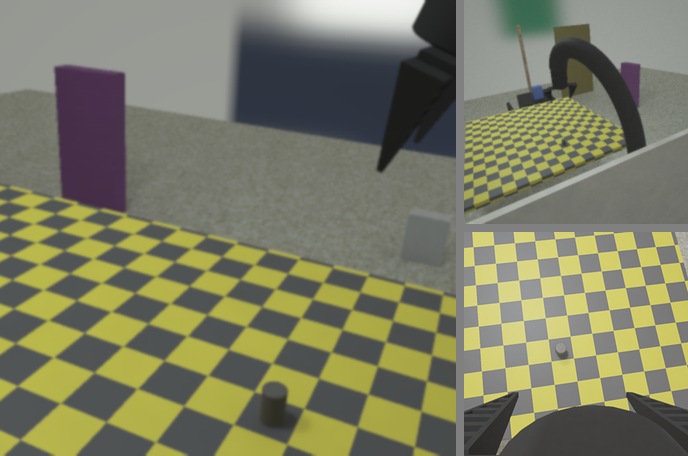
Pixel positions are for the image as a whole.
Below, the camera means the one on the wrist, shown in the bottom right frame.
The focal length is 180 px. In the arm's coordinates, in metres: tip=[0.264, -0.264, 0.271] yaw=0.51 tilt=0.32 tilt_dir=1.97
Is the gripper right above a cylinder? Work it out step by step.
Cylinder: at (560, 348)
Where the gripper would land: (559, 381)
Offset right in the picture ~ 0.001 m
Offset up in the picture ~ 0.074 m
Picture right, in the arm's axes = (cos(yaw), sin(yaw)) = (cos(0.51), sin(0.51)) = (0.873, 0.488)
Picture up, in the arm's axes = (-sin(yaw), cos(yaw)) = (-0.488, 0.873)
Move = offset right * picture right + offset up * picture up = 0.001 * (0.873, 0.488) + 0.074 * (-0.488, 0.873) = (-0.035, 0.065) m
Goal = tip + move = (0.264, -0.264) + (-0.035, 0.065) = (0.229, -0.199) m
Distance to move = sqrt((-0.035)**2 + 0.065**2) = 0.074 m
Lined up (within 0.02 m)? 0.074 >= 0.02, so no
